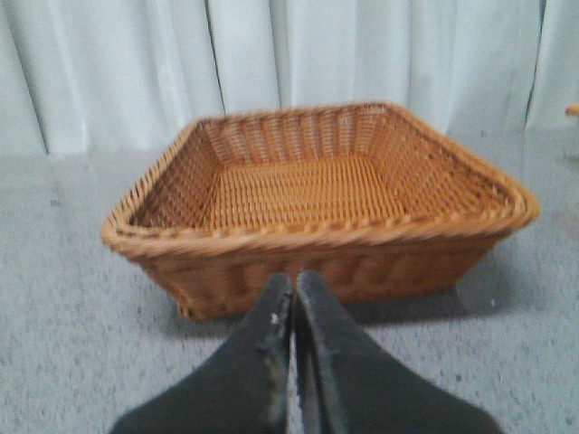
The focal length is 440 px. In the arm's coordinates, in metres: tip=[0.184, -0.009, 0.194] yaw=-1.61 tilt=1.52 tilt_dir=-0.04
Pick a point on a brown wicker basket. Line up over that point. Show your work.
Brown wicker basket: pixel (350, 192)
Going straight down, the gripper lands: below the image
Error right in the image: about 0.059 m
Error up in the image: about 0.295 m
Image right, in the arm's axes = (cos(yaw), sin(yaw)) = (cos(-1.61), sin(-1.61)) = (-0.039, -0.999)
Image up, in the arm's axes = (-sin(yaw), cos(yaw)) = (0.999, -0.039)
Move = error right * image right + error up * image up = 0.059 * (-0.039, -0.999) + 0.295 * (0.999, -0.039) = (0.292, -0.070) m
New position = tip + move = (0.184, -0.009) + (0.292, -0.070) = (0.476, -0.079) m
Length of the move = sqrt(0.292^2 + (-0.070)^2) = 0.300 m
Lined up before the move (within 0.02 m)? 0.300 >= 0.02, so no
